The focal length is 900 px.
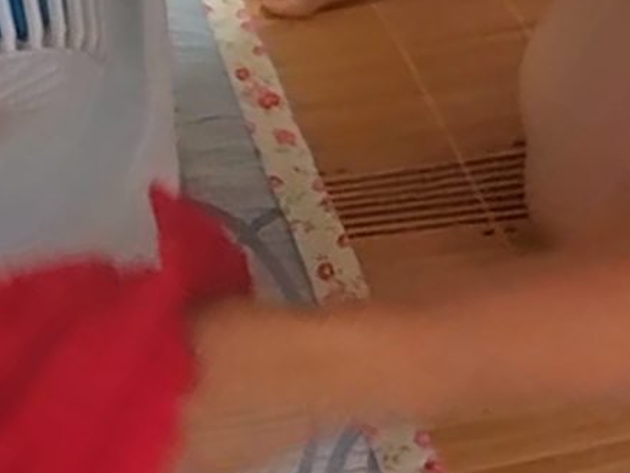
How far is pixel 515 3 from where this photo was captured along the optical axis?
61.0cm

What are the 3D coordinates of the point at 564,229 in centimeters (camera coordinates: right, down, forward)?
(11.2, -0.3, 44.0)

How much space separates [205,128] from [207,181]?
5.0 centimetres

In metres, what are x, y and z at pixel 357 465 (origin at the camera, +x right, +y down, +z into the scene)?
(0.018, 0.101, 0.406)

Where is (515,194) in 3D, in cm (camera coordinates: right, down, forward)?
(10.6, -2.3, 51.3)

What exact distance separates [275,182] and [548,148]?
14.1 centimetres

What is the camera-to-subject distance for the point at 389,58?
569mm

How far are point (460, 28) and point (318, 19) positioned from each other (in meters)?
0.090

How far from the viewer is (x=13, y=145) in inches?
16.17

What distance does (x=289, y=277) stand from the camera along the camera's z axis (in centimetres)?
46.5

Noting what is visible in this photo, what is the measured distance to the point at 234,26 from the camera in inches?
22.98

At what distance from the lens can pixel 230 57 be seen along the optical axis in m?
0.565

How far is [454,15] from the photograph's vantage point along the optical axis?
60.6cm

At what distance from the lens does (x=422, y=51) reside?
0.585m

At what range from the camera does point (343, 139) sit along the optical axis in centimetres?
52.5

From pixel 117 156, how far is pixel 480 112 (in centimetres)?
23.7
